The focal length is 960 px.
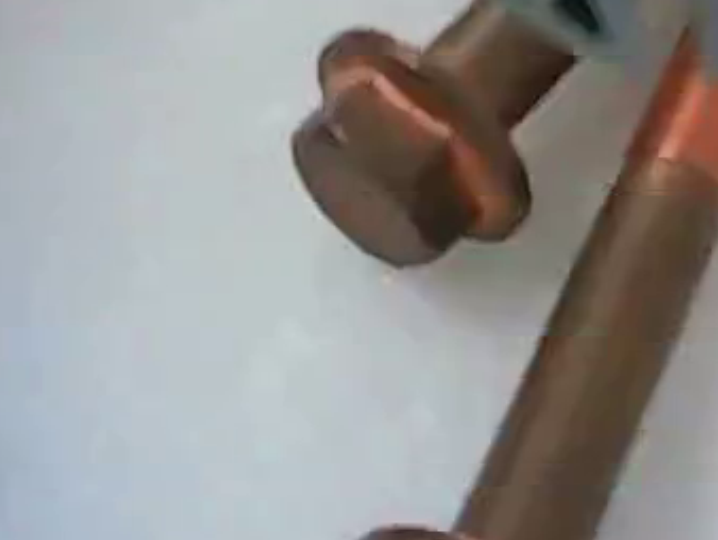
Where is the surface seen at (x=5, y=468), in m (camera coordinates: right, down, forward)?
(-0.080, 0.045, 0.219)

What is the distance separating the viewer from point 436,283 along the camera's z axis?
0.647 ft

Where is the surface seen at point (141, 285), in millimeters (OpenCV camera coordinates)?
(-45, 3, 198)

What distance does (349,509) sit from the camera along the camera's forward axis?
0.735ft

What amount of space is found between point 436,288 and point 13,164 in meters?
0.09

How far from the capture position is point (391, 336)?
0.20 metres

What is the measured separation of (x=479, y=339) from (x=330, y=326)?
0.03 meters

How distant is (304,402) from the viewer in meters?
0.21

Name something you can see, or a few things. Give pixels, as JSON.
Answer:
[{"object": "short bolt", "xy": [423, 141]}, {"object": "long bolt", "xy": [561, 453]}]

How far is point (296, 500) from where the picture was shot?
223 mm

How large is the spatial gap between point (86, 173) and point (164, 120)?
0.064ft

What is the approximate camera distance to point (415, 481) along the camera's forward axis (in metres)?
0.22

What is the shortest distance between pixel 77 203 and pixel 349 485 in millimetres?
88

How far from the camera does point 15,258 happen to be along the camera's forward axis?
19.5cm

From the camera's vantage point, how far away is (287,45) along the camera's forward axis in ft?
0.58
